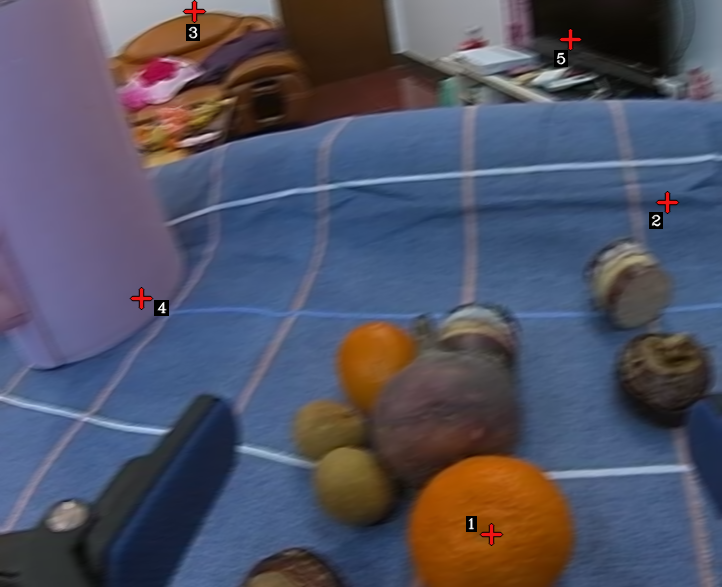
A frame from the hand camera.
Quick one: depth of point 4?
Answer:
Along the camera's viewing axis, point 4 is 12.3 in out.
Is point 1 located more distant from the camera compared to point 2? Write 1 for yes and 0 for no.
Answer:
0
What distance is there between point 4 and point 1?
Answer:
Measured point to point, point 4 and point 1 are 10.1 in apart.
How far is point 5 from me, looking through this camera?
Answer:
The camera is separated from point 5 by 64.7 in.
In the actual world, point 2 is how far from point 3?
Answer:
The vector from point 2 to point 3 has a length of 163.8 in.
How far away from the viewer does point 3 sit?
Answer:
The depth of point 3 is 140.4 in.
